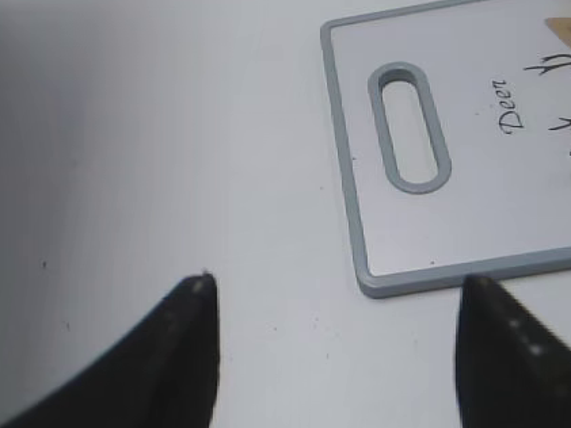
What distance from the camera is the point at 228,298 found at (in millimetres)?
380

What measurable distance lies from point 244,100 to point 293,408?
216mm

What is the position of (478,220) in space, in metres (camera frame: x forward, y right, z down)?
(0.371, 0.108, 0.003)

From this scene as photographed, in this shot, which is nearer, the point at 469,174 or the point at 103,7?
the point at 469,174

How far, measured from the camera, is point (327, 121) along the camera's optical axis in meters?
0.439

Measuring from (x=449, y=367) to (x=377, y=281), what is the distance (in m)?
0.057

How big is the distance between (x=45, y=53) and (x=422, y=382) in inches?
15.24

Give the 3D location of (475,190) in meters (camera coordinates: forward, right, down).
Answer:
(0.382, 0.110, -0.014)

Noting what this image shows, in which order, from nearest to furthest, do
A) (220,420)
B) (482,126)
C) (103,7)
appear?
(220,420) < (482,126) < (103,7)

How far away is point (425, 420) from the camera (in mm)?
324

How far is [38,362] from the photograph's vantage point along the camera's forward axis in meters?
0.381

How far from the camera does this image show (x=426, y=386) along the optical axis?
333 mm

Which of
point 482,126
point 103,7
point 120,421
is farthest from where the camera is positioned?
point 103,7

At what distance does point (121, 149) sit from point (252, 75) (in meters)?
0.106

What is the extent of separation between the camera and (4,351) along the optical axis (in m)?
0.389

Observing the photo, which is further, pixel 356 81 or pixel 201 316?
pixel 356 81

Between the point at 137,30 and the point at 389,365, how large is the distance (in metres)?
0.337

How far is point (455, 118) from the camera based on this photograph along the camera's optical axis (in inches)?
16.31

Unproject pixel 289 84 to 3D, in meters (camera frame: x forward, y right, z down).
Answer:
(0.465, 0.003, -0.091)

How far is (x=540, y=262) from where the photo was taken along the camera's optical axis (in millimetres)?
352

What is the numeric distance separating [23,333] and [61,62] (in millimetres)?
227

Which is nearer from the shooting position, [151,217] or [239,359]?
[239,359]

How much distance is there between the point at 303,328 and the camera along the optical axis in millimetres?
362
